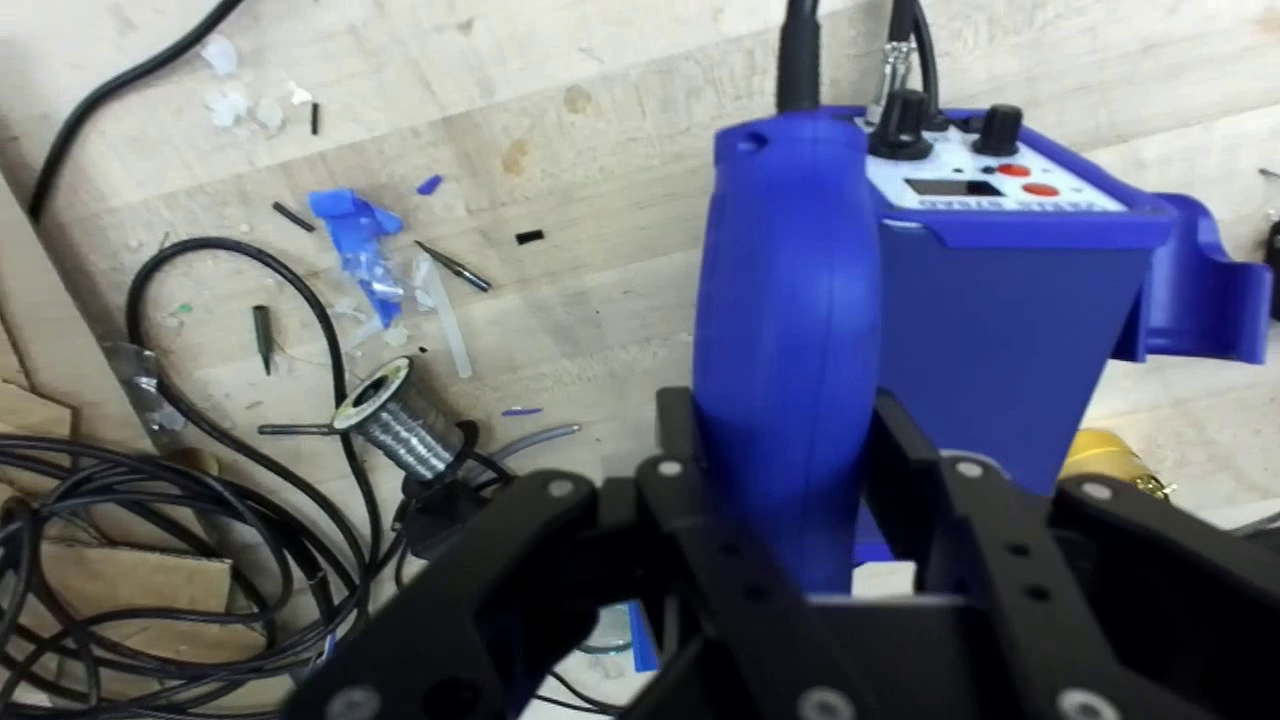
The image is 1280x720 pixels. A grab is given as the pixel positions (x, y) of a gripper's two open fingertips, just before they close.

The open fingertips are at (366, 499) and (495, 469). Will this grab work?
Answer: Yes

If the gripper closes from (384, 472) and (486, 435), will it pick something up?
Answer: Yes

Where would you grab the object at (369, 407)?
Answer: [[371, 463], [492, 418]]

